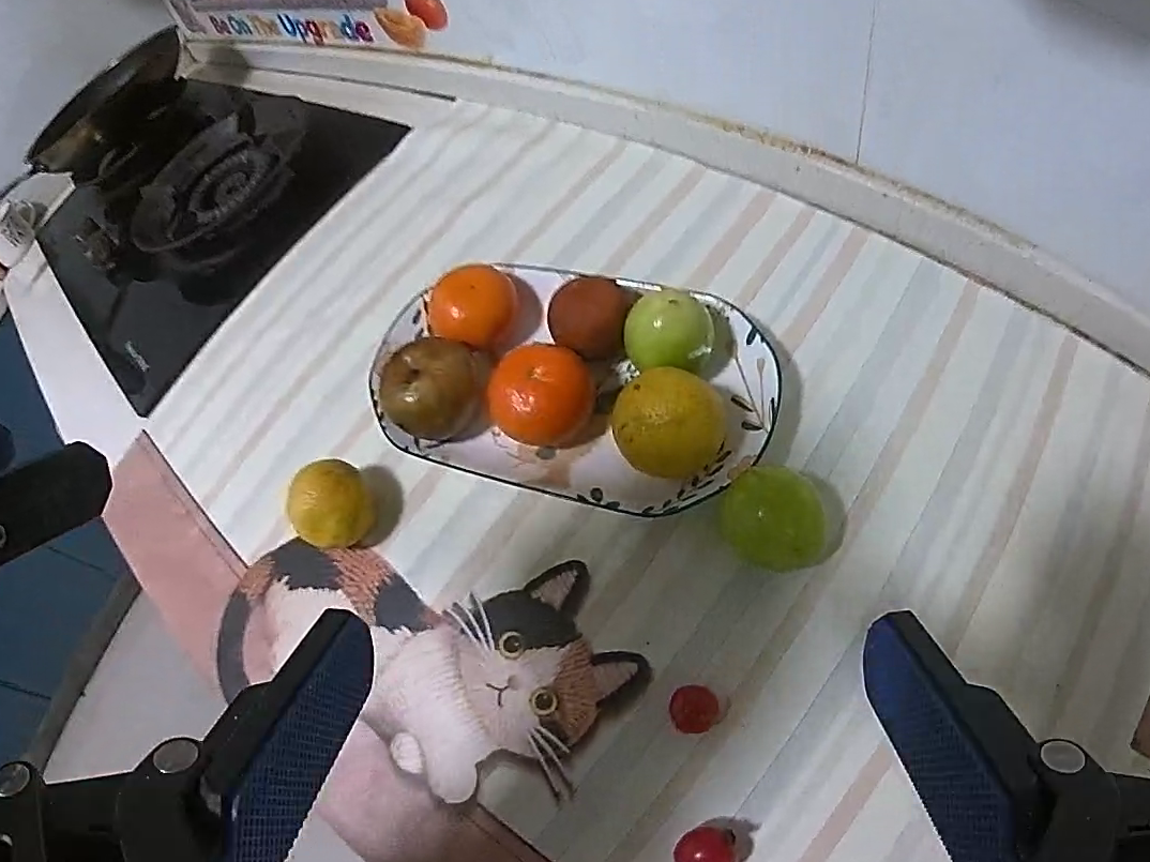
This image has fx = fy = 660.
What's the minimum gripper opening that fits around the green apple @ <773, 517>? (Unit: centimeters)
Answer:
Maybe 5.7 centimeters.
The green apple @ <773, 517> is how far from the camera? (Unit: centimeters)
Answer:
About 32.9 centimeters from the camera.
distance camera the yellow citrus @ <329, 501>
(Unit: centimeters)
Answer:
I'd say 37.6 centimeters.
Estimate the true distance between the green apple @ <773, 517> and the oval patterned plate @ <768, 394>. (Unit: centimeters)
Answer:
Roughly 8.6 centimeters.
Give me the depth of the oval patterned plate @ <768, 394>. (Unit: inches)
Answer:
15.1 inches or so.
